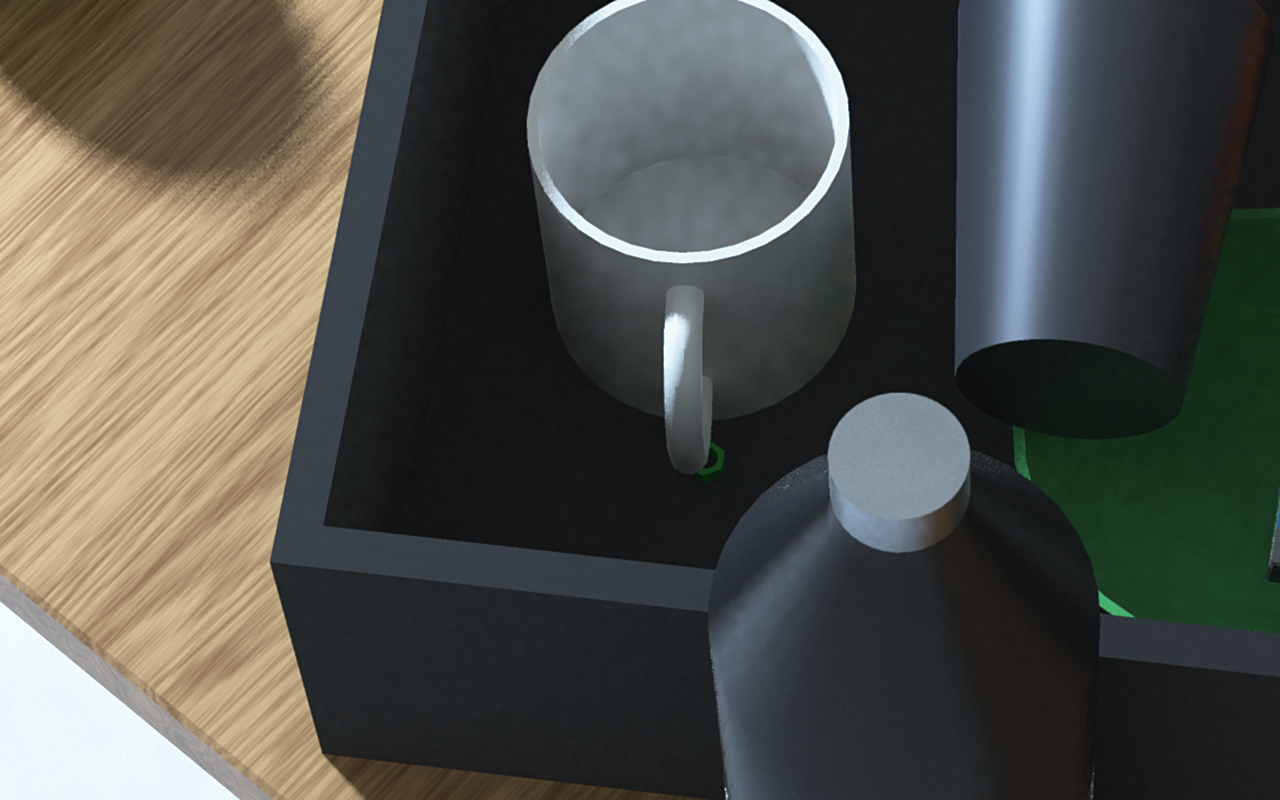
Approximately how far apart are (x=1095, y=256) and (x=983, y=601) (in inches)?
9.06

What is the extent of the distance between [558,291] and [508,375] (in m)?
0.038

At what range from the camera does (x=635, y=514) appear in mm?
1461

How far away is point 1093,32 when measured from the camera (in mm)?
1378

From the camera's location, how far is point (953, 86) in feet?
4.981

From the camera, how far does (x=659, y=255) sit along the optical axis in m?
1.394

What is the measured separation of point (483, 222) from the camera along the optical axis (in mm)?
1506

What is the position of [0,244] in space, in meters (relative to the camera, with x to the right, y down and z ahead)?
(-0.183, -0.044, 1.515)

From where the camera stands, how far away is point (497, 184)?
4.960 ft

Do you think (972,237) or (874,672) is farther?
(972,237)

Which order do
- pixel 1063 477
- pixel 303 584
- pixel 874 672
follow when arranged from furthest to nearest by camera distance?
pixel 1063 477 → pixel 303 584 → pixel 874 672

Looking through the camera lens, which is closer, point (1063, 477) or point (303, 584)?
point (303, 584)

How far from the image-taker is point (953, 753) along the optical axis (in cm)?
116.4

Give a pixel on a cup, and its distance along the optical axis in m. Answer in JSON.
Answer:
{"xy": [1096, 201], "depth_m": 1.363}

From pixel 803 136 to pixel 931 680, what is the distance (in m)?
0.348

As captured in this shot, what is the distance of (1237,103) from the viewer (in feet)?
4.564

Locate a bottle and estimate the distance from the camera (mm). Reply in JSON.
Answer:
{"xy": [905, 625], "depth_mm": 1143}

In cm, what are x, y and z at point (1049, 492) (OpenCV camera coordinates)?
(11.0, 2.5, 142.2)

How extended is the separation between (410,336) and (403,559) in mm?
121
